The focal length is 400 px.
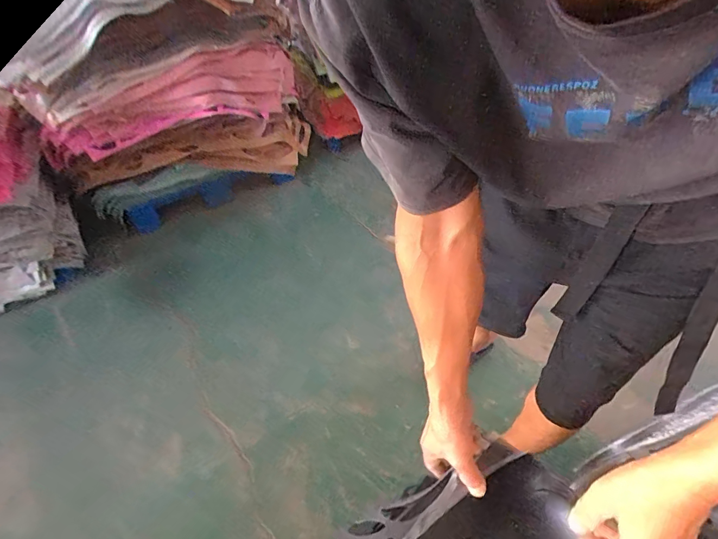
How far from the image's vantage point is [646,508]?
0.356 meters

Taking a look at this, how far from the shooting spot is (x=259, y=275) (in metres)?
1.769

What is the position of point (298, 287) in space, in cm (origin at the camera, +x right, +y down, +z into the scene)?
(-26.6, 8.0, 174.7)

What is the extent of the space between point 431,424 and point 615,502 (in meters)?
0.207

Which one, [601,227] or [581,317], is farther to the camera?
[581,317]

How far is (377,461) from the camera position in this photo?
42.63 inches

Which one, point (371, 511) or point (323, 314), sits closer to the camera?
point (371, 511)

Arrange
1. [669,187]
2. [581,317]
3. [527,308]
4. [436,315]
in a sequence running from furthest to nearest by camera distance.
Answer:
[527,308], [581,317], [436,315], [669,187]

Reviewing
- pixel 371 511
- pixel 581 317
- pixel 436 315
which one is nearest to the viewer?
pixel 436 315

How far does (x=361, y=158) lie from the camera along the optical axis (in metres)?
2.200

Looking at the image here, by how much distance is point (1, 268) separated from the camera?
1610 millimetres

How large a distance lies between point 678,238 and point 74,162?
1801 mm

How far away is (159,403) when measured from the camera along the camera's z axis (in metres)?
1.357

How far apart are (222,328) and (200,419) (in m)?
0.340

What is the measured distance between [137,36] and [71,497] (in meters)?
1.422

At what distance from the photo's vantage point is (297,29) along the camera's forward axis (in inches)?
76.45

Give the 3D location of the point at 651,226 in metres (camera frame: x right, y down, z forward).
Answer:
(0.351, -0.052, 0.479)

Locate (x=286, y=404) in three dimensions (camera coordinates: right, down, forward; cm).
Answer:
(-21.5, 40.2, 118.9)

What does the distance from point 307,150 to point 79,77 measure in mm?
1101

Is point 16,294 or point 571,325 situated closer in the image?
point 571,325

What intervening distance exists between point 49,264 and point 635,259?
190.2 cm

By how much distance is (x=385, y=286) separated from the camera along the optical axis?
5.840 feet

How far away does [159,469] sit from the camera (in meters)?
1.349
